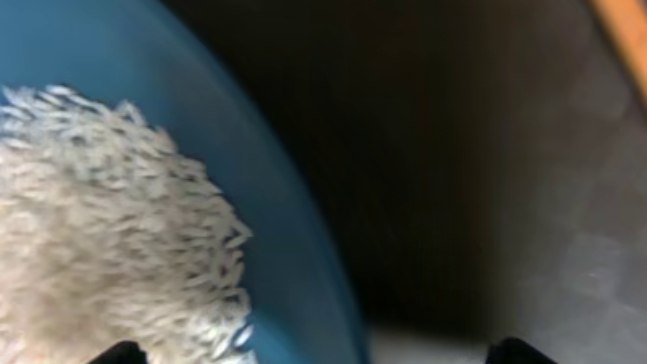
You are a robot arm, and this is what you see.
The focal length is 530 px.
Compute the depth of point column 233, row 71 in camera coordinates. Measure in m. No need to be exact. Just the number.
0.13
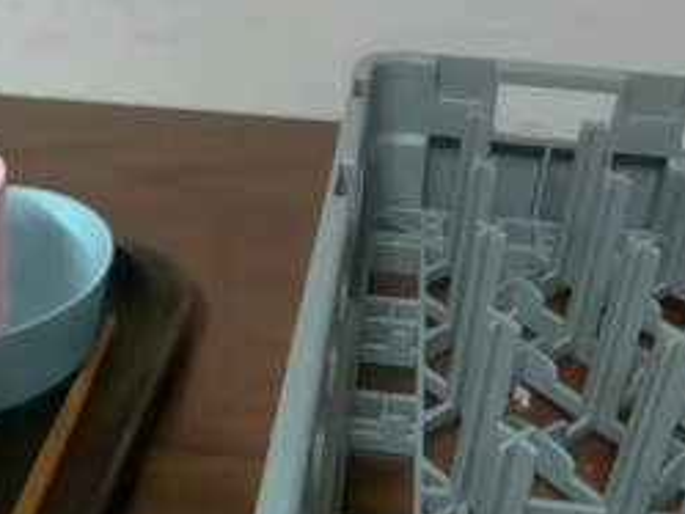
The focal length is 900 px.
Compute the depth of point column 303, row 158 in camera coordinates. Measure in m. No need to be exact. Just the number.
0.57
